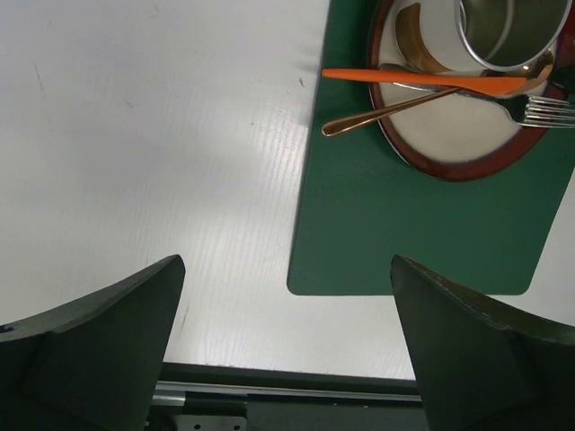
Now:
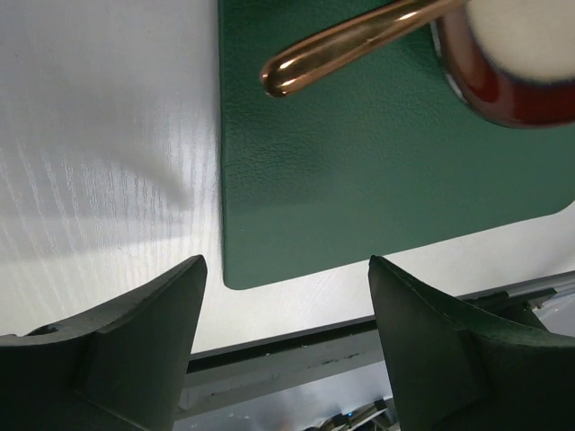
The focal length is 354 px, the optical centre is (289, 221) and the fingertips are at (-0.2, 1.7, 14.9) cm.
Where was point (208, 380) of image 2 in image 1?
[288, 420]
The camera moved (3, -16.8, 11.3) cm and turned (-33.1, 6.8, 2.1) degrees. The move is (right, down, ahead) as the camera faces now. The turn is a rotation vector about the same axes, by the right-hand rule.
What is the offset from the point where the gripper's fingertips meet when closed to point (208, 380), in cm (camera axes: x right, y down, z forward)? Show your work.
In image 1: (288, 420)
Lens distortion: small
With the camera's turn undone = (288, 420) rotated by (33.1, -6.8, -2.1) degrees = (250, 199)
Parallax in y = 199 − 380 = -181 px
Pixels from centre = 199 − 221 = -22 px
Depth = (focal length × move down − pixels from centre × move ahead) ÷ parallax = (354 × (-16.8) − (-22) × 11.3) ÷ (-181) = (-5947.2 − (-248.6)) ÷ (-181) = -5698.6 ÷ (-181) = 31.5 cm
Right of the camera ≈ -7.2 cm
Down from the camera ≈ 14.3 cm
Offset = (right, down, depth) − fingertips = (-7.2, 14.3, 31.5) − (-0.2, 1.7, 14.9) = (-7.0, 12.6, 16.6) cm
Between the fingers? no
